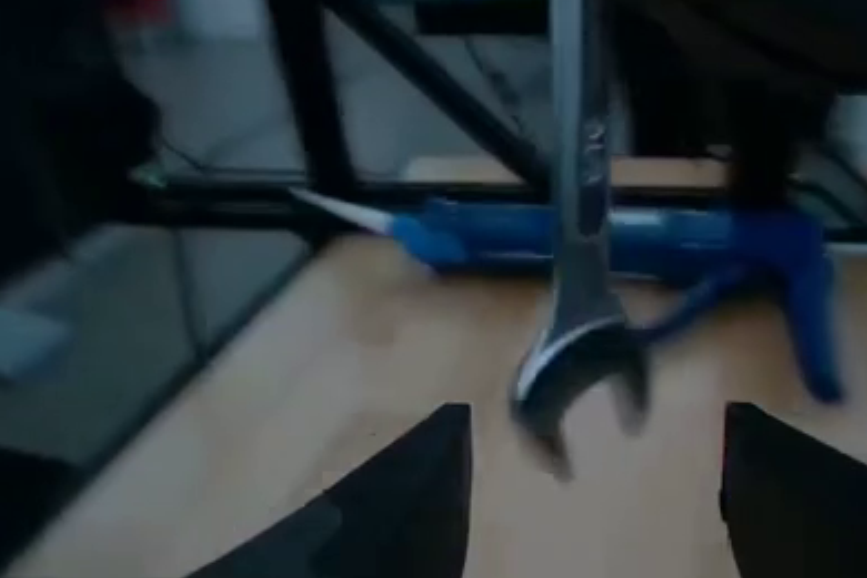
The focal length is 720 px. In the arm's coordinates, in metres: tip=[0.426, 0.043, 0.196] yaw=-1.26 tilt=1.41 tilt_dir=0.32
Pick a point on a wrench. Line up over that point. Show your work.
Wrench: pixel (590, 347)
Spot straight below the gripper: below the image
Offset right in the image ≈ 0.000 m
Offset up in the image ≈ 0.013 m
Image right, in the arm's axes = (cos(yaw), sin(yaw)) = (cos(-1.26), sin(-1.26)) = (0.306, -0.952)
Image up, in the arm's axes = (-sin(yaw), cos(yaw)) = (0.952, 0.306)
Move = offset right × image right + offset up × image up = 0.000 × (0.306, -0.952) + 0.013 × (0.952, 0.306) = (0.012, 0.004) m
Target = tip + move = (0.426, 0.043) + (0.012, 0.004) = (0.438, 0.047) m
Length of the move = √(0.012² + 0.004²) = 0.013 m
Lined up already (within 0.02 m)? 0.013 < 0.02, so yes
